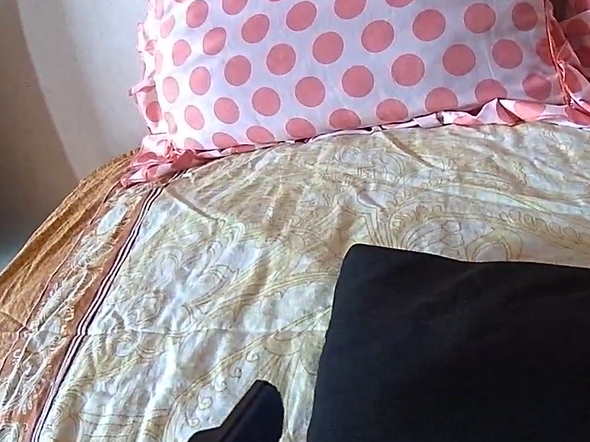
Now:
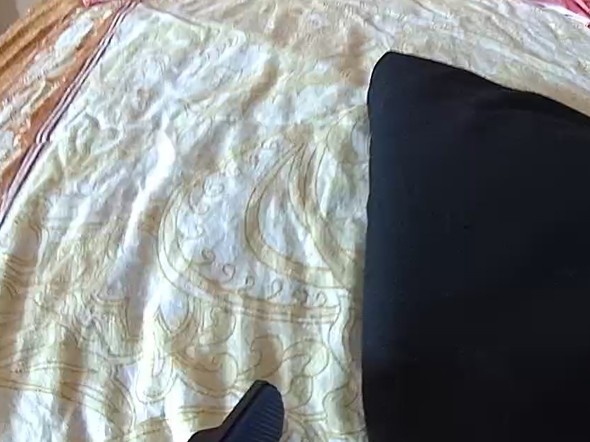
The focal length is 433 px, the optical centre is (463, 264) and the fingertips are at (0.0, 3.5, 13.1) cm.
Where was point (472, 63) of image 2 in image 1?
[462, 226]
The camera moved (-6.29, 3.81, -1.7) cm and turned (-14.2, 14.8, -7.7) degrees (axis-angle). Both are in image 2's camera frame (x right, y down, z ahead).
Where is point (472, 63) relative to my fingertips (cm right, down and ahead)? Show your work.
In image 1: (462, 226)
Lens distortion: significant, but it mostly cancels in the depth
Without the rotation = (462, 226) rotated by (14.2, -14.8, 7.7) degrees = (357, 102)
Shift in x = 357 - 472 = -115 px
Pixels from centre = 357 - 463 = -106 px
Depth = (focal length * move right - pixels from centre * move ahead) / shift = (433 * (-6.29) - (-106) * (-1.7)) / (-115) = (-2723.57 - 180.2) / (-115) = -2903.77 / (-115) = 25.3 cm
Right of the camera ~ 0.5 cm
Down from the camera ~ -12.8 cm
Offset = (right, down, depth) - fingertips = (0.5, -12.8, 25.3) - (0.0, 3.5, 13.1) = (0.5, -16.3, 12.2) cm
Would the fingertips close on that exact spot? no
